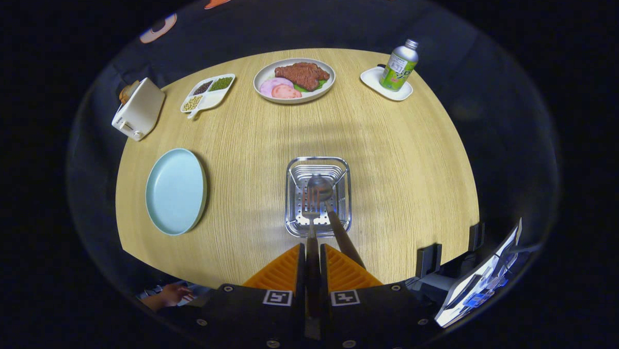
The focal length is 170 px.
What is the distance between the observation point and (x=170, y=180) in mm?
291

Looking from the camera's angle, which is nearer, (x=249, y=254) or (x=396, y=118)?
(x=249, y=254)

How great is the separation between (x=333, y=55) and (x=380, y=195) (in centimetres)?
49.9

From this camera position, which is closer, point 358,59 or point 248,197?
point 248,197

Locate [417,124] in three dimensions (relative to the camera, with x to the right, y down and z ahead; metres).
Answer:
(0.259, -0.140, 0.330)

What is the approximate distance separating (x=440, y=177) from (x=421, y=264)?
21.8 cm

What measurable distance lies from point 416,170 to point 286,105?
1.062 feet

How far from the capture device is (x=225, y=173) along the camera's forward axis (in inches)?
11.93

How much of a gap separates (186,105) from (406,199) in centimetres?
62.9

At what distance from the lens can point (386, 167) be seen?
0.302m

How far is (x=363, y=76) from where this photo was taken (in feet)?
1.167

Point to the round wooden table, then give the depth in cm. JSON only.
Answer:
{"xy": [392, 156], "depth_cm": 30.9}

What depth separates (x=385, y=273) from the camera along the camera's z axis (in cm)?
24.3

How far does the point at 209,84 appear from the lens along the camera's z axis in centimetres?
38.2

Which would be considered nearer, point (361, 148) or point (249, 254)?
point (249, 254)

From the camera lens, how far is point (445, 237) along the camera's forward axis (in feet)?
0.839

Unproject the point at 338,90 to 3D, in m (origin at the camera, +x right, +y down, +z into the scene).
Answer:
(0.068, -0.232, 0.355)

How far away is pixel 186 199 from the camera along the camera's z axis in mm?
282

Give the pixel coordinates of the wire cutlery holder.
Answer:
(318, 197)
